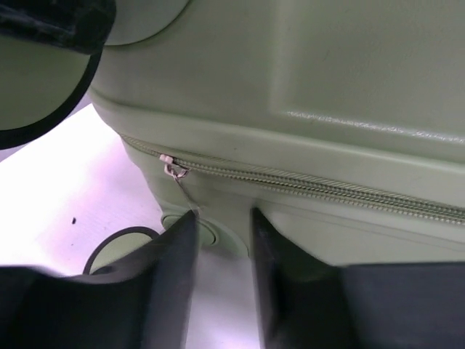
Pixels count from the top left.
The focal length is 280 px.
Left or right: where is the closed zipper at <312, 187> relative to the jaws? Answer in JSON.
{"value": "right"}
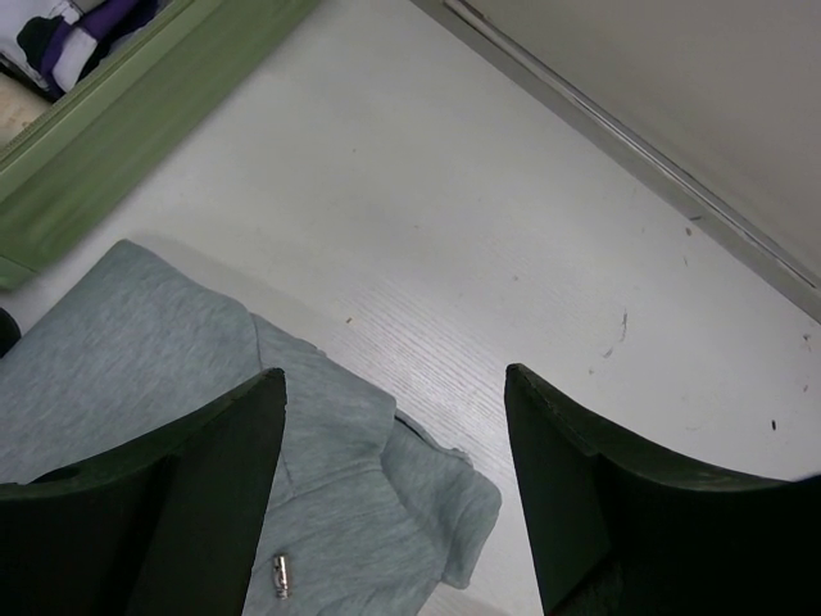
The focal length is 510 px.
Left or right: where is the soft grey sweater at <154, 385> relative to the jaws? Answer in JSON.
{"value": "left"}
